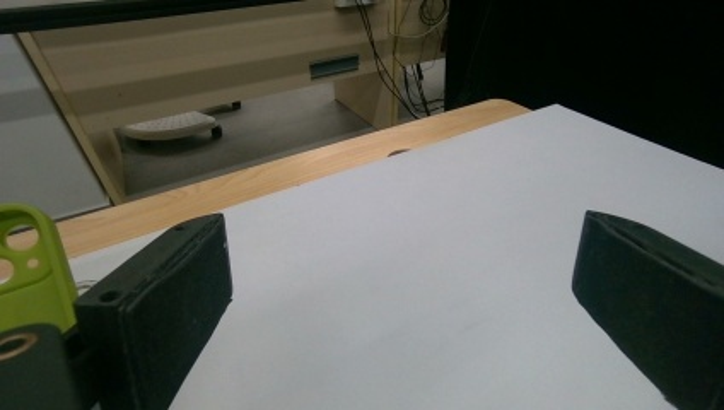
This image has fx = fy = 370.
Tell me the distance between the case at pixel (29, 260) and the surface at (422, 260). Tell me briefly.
Looks like 24.2 cm.
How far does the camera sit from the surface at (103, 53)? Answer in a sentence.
The depth is 108.4 cm.
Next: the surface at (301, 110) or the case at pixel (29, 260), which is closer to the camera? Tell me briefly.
The case at pixel (29, 260).
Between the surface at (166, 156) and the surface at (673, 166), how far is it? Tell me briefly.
Roughly 178.1 cm.
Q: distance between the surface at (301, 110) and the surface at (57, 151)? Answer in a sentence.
I'd say 113.6 cm.
